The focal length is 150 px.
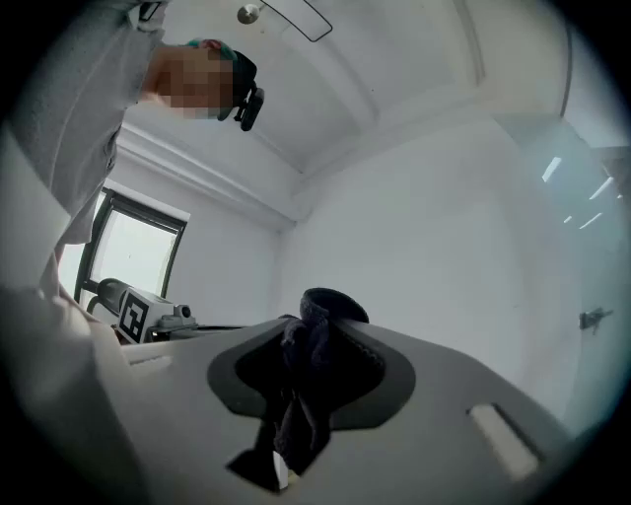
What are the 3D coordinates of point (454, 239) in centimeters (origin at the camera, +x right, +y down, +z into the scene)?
(81.2, -5.5, 68.5)

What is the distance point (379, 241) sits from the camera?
1.021m

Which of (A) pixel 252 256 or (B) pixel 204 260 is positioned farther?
(A) pixel 252 256

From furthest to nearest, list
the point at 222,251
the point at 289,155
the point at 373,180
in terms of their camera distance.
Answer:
1. the point at 289,155
2. the point at 222,251
3. the point at 373,180

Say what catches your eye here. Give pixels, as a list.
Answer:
- dark cloth [304, 380]

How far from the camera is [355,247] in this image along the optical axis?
114.2 centimetres

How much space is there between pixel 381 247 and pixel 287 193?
1587mm

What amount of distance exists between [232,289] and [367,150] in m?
2.023

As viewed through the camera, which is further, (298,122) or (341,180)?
(298,122)

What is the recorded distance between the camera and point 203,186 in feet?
3.770

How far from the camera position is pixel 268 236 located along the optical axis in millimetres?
1825

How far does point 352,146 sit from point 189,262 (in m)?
2.187

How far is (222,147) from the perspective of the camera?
1.433 metres

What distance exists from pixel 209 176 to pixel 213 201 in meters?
0.424

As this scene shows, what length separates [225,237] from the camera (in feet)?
4.706

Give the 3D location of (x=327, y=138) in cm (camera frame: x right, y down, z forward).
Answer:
(18.8, -164.7, 193.0)

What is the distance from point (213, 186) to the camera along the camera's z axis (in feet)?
3.669

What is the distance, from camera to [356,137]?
166.1cm
